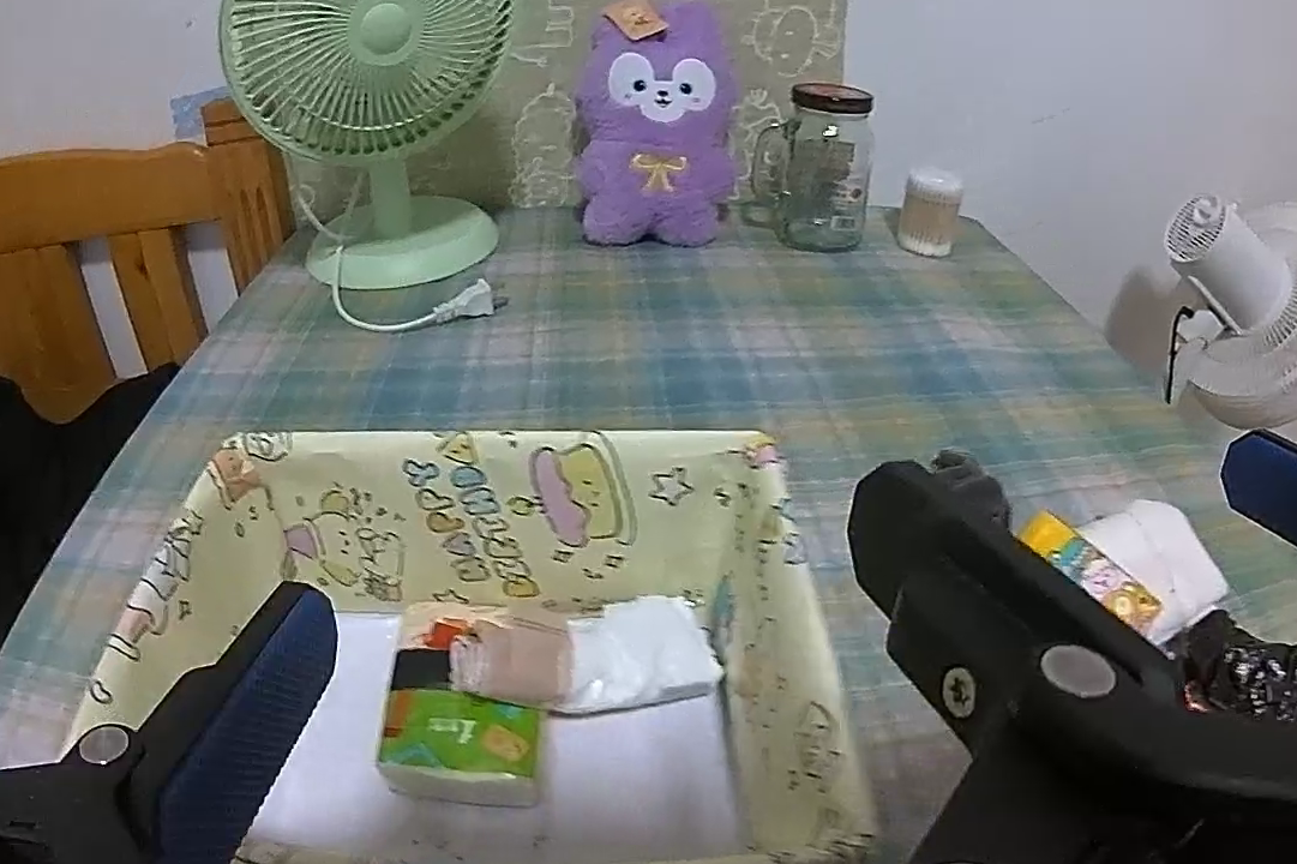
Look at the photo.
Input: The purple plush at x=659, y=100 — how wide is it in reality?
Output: 12.5 centimeters
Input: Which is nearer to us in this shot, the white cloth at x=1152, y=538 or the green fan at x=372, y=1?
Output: the white cloth
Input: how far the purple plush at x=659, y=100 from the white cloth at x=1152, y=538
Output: 48.8 centimeters
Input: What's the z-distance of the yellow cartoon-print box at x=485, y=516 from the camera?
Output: 25.3 centimeters
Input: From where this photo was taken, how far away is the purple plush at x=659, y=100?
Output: 58.7 centimeters
